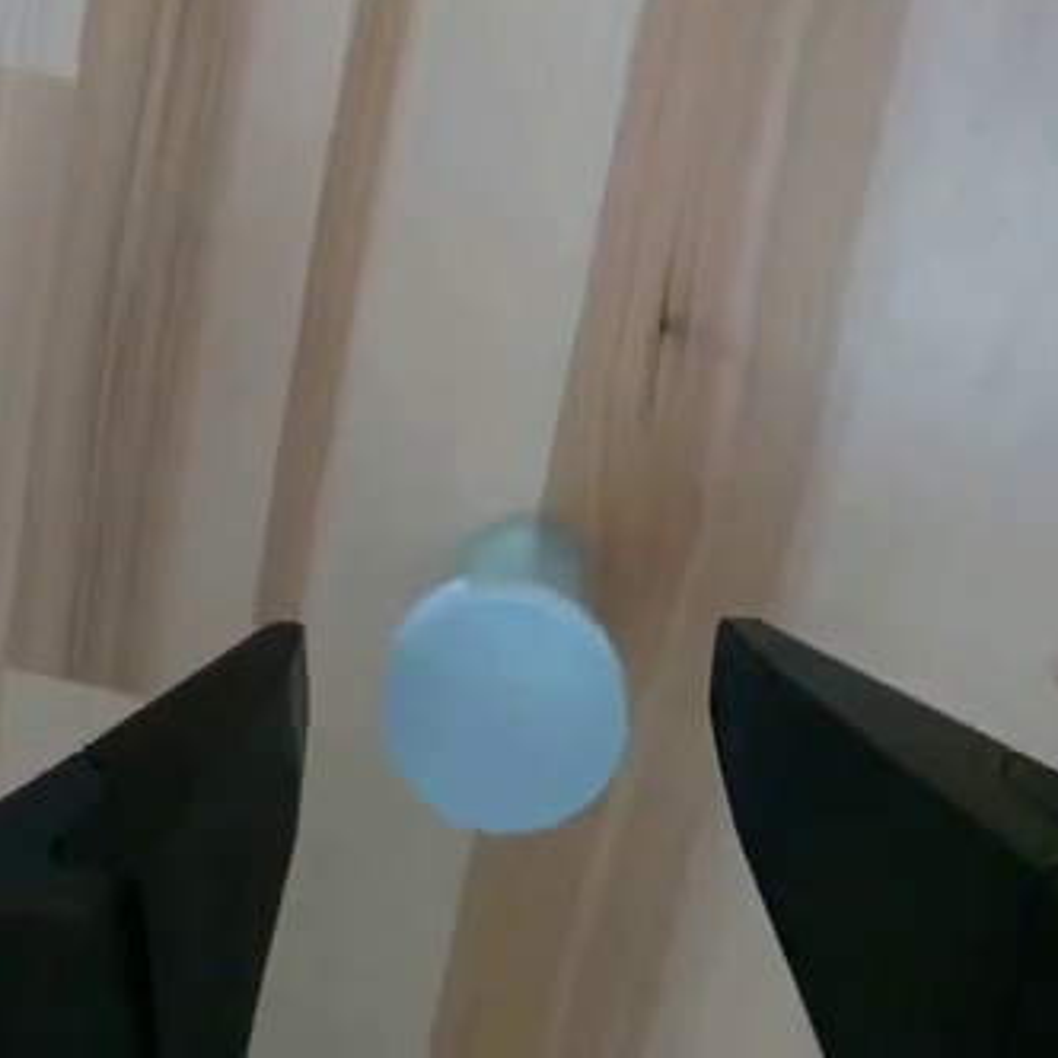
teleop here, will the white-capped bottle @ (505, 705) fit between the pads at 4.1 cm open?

yes

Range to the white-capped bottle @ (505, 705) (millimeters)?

107

